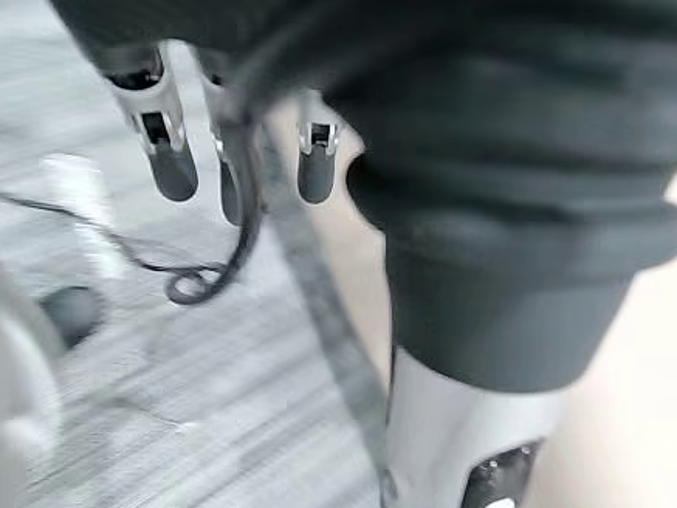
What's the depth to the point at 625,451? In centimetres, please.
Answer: 35.5 centimetres.
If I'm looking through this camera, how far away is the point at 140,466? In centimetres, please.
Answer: 52.3 centimetres.
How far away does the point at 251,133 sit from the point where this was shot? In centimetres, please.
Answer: 13.2 centimetres.
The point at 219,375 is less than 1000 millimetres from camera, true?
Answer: Yes.
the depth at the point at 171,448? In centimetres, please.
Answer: 54.4 centimetres.
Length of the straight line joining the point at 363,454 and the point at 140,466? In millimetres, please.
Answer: 311 millimetres.
